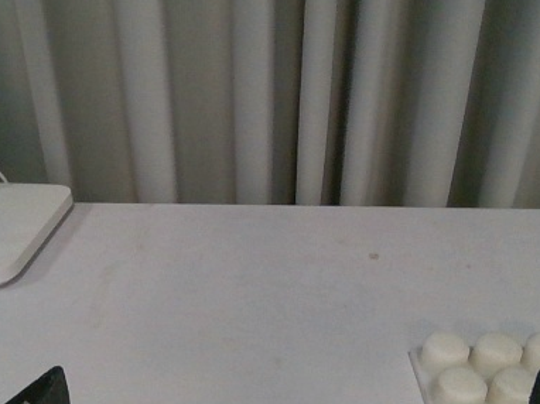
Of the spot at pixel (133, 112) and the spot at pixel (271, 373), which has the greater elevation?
spot at pixel (133, 112)
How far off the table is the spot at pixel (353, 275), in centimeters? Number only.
0.0
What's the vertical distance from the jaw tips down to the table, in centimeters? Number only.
17.6
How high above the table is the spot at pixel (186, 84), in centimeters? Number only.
10.4
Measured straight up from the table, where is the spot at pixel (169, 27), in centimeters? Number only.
15.7
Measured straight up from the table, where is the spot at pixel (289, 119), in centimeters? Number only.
7.2
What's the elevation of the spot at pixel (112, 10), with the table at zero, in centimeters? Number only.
17.3
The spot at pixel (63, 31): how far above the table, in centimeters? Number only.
15.4
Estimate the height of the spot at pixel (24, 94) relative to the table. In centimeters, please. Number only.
9.2
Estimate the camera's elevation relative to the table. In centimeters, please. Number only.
24.7
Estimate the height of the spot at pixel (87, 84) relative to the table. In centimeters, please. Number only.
10.4
